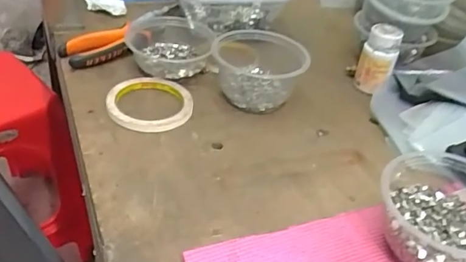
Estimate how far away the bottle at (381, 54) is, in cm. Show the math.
Opposite edges: (389, 24), (367, 93)
Actual size ~ 9.5 cm
Size in the image = sqrt((389 - 367)**2 + (93 - 24)**2) = 72 px
Focal length ~ 480 px
Depth = focal length * actual size / size in the image = 480 * 9.5 / 72 = 63.3 cm
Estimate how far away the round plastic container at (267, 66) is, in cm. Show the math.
Opposite edges: (212, 56), (310, 57)
Actual size ~ 12.2 cm
Size in the image = sqrt((310 - 212)**2 + (57 - 56)**2) = 98 px
Depth = focal length * actual size / size in the image = 480 * 12.2 / 98 = 59.8 cm
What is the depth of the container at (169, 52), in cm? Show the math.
Opposite edges: (124, 37), (215, 37)
Actual size ~ 12.0 cm
Size in the image = 215 - 124 = 91 px
Depth = focal length * actual size / size in the image = 480 * 12.0 / 91 = 63.3 cm
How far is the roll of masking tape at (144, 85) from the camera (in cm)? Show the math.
Opposite edges: (105, 104), (193, 104)
Actual size ~ 10.4 cm
Size in the image = 193 - 105 = 88 px
Depth = focal length * actual size / size in the image = 480 * 10.4 / 88 = 56.7 cm
